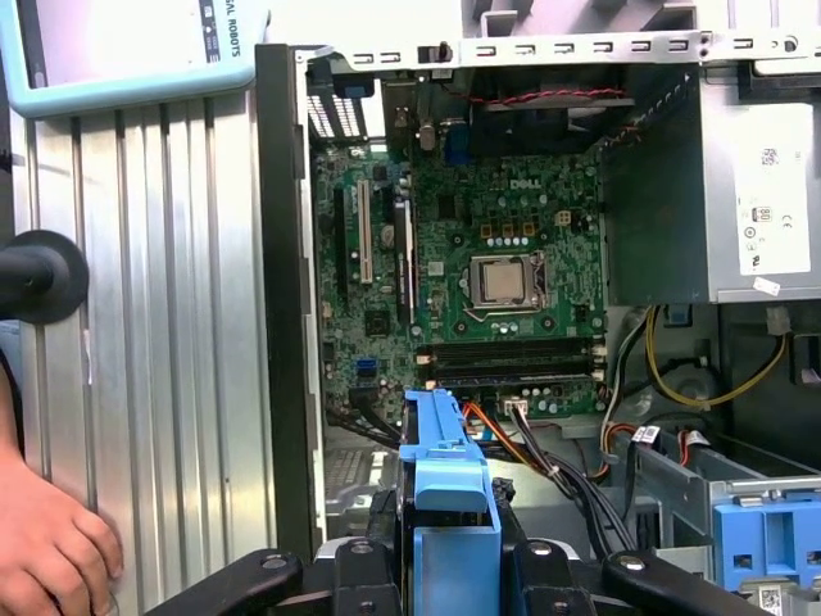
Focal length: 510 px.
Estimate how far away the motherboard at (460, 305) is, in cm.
43.6
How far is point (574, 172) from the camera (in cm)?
43.9
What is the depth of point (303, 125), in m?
0.29
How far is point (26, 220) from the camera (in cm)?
45.0
